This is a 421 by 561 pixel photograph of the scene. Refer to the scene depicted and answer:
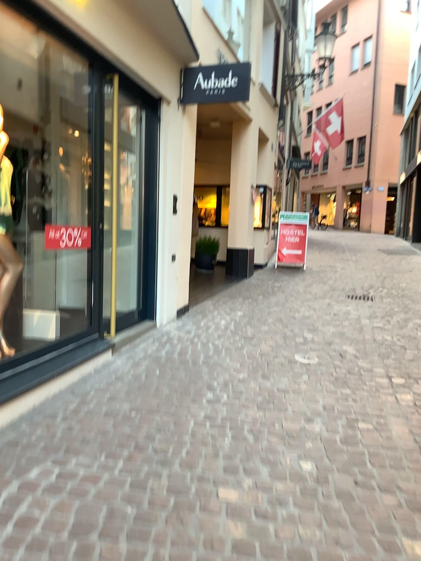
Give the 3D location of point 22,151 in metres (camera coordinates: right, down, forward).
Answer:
(-1.36, -0.89, 3.35)

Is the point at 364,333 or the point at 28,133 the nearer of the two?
the point at 28,133

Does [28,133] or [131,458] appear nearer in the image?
[131,458]

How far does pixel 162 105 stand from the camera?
4.79 meters

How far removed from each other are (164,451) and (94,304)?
1.72m

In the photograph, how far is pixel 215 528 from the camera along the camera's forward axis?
1851mm

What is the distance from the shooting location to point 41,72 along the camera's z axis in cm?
357

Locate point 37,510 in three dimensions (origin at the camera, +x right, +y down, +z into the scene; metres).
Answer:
(-0.70, 0.96, 1.88)

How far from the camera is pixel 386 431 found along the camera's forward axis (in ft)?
9.05

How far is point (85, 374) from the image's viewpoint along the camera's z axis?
10.8 ft

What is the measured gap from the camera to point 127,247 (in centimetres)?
447

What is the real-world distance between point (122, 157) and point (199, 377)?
1984 millimetres

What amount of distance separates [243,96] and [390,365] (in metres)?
3.08

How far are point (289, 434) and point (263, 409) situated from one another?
315mm

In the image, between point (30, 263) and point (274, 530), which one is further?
point (30, 263)

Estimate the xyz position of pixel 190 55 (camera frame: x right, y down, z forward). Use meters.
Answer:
(-0.19, -2.22, 4.68)

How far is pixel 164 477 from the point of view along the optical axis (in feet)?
7.10

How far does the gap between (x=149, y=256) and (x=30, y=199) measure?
1572mm

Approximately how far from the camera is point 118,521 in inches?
72.7

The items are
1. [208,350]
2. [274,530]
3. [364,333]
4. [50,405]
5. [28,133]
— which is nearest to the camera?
[274,530]

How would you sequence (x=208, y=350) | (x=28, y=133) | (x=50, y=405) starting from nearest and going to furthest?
(x=50, y=405), (x=28, y=133), (x=208, y=350)

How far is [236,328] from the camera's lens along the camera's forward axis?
477 cm

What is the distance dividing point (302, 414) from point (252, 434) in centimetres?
44
